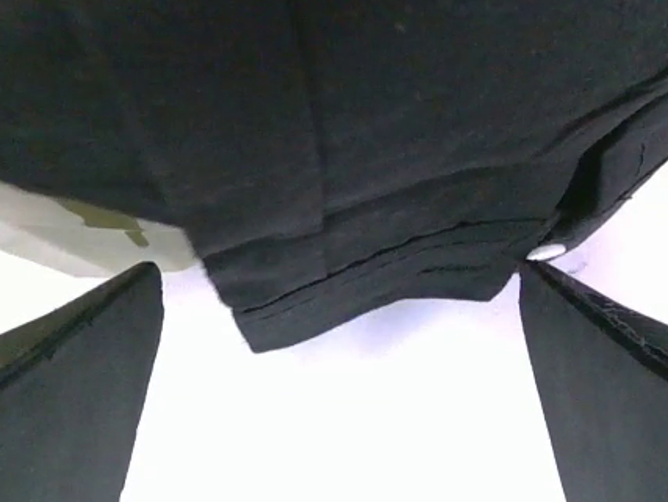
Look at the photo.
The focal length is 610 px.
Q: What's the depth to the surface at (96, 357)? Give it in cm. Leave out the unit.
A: 11.2
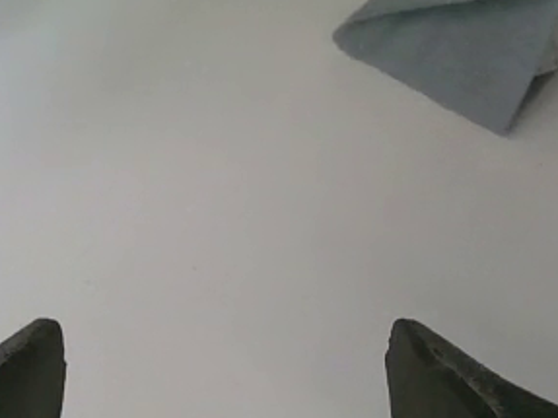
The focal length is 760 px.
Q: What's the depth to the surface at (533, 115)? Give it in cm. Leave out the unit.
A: 41.5
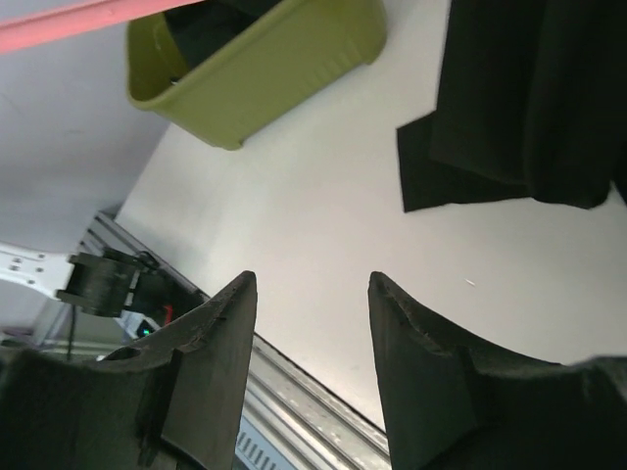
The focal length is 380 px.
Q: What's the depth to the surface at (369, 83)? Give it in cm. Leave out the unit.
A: 55.4
